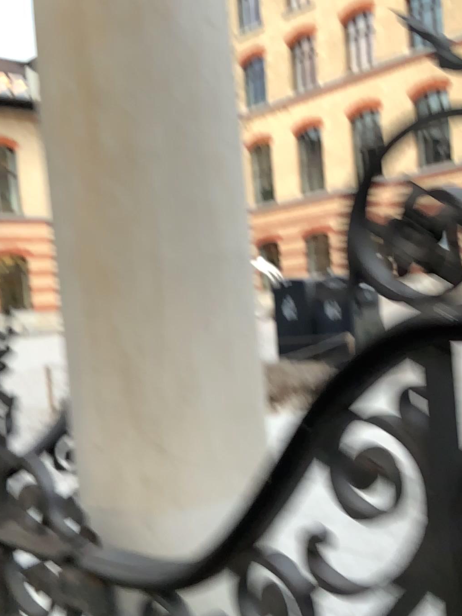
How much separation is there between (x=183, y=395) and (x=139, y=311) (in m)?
0.17

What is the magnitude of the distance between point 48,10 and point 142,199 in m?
0.37

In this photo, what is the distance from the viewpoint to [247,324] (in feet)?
4.34

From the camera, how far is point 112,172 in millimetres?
1280

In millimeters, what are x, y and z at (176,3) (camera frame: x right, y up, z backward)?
(-96, 534, -1285)

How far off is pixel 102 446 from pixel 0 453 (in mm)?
197

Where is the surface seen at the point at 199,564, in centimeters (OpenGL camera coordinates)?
(-4, -30, -85)

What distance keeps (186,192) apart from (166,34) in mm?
278

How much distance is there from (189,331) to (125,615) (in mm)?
490

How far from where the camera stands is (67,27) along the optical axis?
1289 millimetres

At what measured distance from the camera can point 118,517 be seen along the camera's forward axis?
1313 mm

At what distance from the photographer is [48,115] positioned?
1337 mm

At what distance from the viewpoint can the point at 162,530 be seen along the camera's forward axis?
50.8 inches

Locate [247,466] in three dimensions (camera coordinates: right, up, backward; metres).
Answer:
(0.03, -0.29, -1.34)

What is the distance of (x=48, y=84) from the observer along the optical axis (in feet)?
4.36

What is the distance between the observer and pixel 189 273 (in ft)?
4.20

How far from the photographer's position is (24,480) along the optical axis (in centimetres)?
113
